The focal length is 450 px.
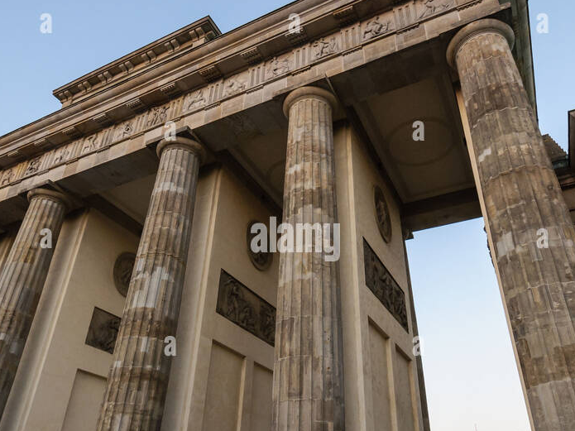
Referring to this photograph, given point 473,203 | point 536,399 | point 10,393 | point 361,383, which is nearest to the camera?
point 536,399

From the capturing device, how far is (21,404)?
12201mm

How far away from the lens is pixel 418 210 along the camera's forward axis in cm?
1627

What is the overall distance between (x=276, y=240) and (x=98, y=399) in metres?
7.88

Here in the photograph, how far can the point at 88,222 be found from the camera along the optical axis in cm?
1553

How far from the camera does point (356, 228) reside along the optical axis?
34.2 feet

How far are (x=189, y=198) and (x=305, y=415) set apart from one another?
6.83 m

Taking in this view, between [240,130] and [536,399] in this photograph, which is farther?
[240,130]

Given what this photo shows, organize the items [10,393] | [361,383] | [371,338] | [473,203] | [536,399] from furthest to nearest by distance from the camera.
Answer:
1. [473,203]
2. [10,393]
3. [371,338]
4. [361,383]
5. [536,399]

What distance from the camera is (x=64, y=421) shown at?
12830 millimetres

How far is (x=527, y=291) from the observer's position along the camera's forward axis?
264 inches

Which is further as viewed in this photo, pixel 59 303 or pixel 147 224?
pixel 59 303

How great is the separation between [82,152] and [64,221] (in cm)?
264

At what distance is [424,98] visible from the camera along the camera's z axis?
42.3 feet

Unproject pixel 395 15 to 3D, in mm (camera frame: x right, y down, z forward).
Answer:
(2611, -4707, 11479)

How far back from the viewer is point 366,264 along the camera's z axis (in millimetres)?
10569

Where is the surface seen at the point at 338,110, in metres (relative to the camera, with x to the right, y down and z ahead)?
(1.30, -2.58, 11.77)

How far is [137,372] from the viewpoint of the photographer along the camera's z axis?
9.29m

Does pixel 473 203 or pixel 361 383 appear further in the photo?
pixel 473 203

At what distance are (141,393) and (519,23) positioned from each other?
41.9ft

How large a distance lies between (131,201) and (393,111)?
31.3ft

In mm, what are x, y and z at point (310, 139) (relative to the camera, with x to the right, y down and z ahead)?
(526, -1642, 10360)

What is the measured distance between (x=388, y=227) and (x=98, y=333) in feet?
33.1
